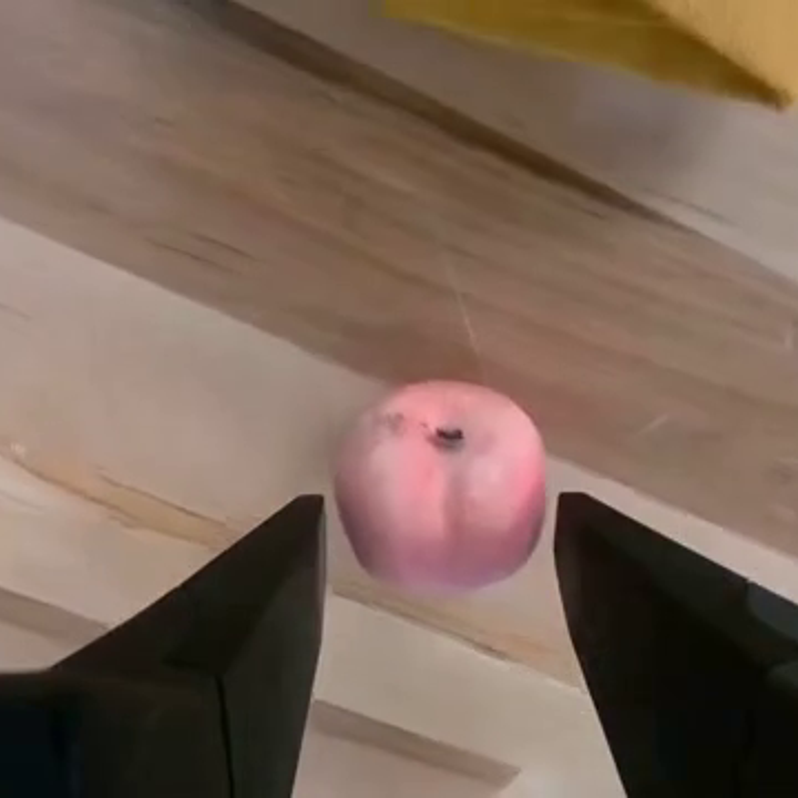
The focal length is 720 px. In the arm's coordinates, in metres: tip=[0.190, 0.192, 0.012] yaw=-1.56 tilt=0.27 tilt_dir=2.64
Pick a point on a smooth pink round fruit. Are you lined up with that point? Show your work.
Smooth pink round fruit: at (440, 479)
Where the gripper would land: (451, 524)
Gap right in the picture ≈ -0.002 m
Gap up in the picture ≈ 0.016 m
Picture right, in the arm's axes = (cos(yaw), sin(yaw)) = (cos(-1.56), sin(-1.56)) = (0.011, -1.000)
Picture up, in the arm's axes = (-sin(yaw), cos(yaw)) = (1.000, 0.011)
Move = gap right · picture right + gap up · picture up = -0.002 · (0.011, -1.000) + 0.016 · (1.000, 0.011) = (0.016, 0.002) m
Goal = tip + move = (0.190, 0.192) + (0.016, 0.002) = (0.206, 0.194) m
Length of the move = √(0.016² + 0.002²) = 0.016 m
Lined up (within 0.02 m)? 0.016 < 0.02, so yes
